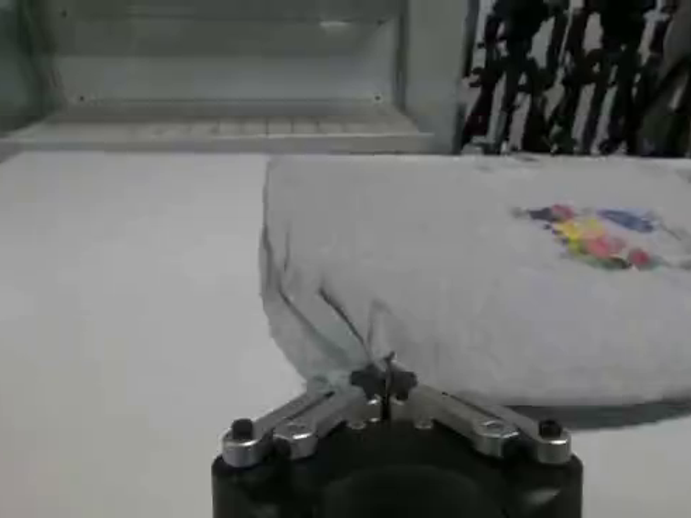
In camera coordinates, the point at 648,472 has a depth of 21 cm.
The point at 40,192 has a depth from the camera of 51 cm.
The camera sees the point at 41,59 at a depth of 116 cm.
